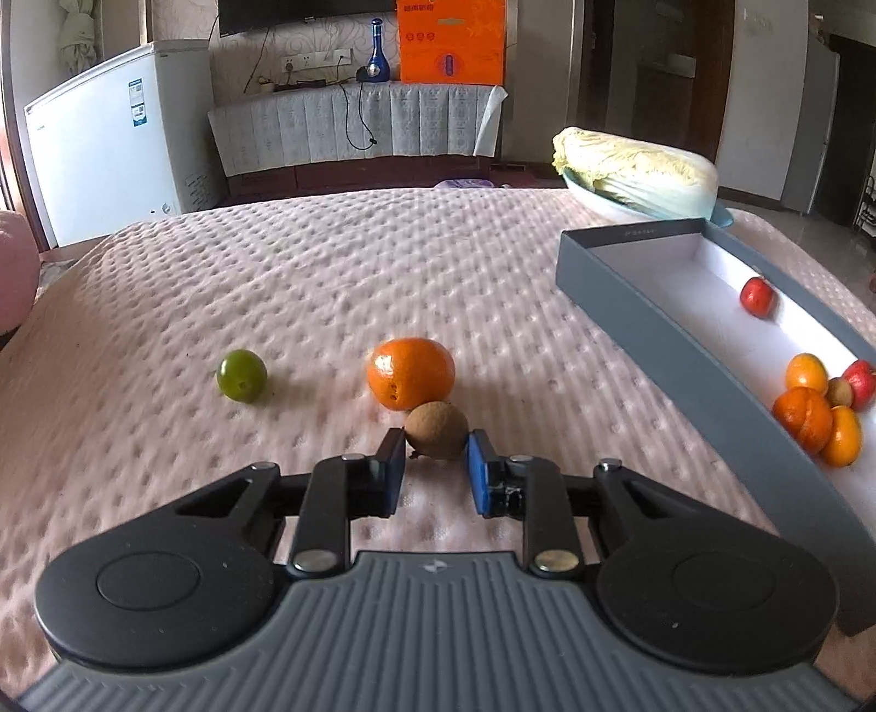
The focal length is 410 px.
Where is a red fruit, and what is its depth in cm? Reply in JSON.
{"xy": [757, 296], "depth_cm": 24.6}
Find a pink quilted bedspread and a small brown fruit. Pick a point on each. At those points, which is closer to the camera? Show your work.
Pink quilted bedspread: at (328, 262), depth ≈ 31.5 cm
Small brown fruit: at (436, 429), depth ≈ 15.2 cm
Comparison: 15.2 < 31.5
Closer: small brown fruit
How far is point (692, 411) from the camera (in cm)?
18.2
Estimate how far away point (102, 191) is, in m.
1.230
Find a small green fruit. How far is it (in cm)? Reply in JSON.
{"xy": [241, 376], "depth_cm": 18.9}
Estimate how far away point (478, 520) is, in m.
0.152
